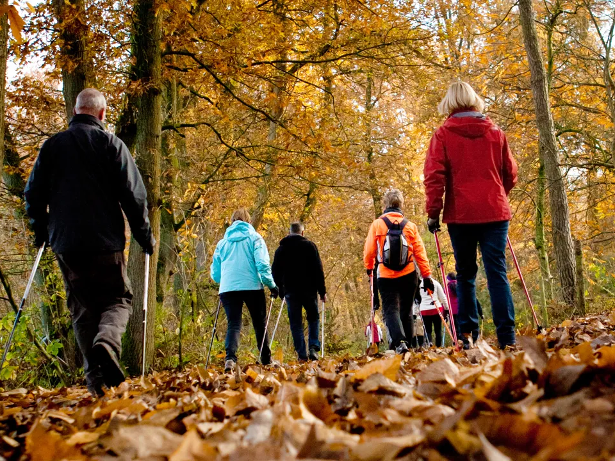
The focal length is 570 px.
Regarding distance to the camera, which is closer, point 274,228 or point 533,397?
point 533,397

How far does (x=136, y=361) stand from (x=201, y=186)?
4.37 m

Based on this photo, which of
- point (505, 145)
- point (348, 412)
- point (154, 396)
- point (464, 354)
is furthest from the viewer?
point (505, 145)

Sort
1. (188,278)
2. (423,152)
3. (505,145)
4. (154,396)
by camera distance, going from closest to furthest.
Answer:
(154,396), (505,145), (188,278), (423,152)

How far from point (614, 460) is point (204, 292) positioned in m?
12.2

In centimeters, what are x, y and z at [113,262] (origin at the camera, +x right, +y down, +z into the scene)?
(-139, 23, 415)

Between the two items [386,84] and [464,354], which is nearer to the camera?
[464,354]

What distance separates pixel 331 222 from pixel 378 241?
562 inches

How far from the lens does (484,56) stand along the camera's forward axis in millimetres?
12356

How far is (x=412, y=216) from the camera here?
23.7 meters

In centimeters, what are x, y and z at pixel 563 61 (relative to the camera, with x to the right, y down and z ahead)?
(497, -328, 1094)

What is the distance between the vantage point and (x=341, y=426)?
154 cm

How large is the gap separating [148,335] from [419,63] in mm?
7190

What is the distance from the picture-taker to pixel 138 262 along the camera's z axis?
25.4ft

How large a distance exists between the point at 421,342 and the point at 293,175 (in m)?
4.80

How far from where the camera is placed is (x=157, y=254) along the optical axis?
779 centimetres

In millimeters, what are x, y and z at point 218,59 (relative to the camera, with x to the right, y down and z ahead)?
(-1224, -2346, 7900)

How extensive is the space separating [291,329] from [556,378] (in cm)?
665

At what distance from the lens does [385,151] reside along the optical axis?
18.3 m

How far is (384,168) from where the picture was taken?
17105 mm

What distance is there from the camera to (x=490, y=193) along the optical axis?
4571mm

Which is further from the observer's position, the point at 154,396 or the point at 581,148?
the point at 581,148

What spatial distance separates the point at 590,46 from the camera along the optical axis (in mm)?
10112
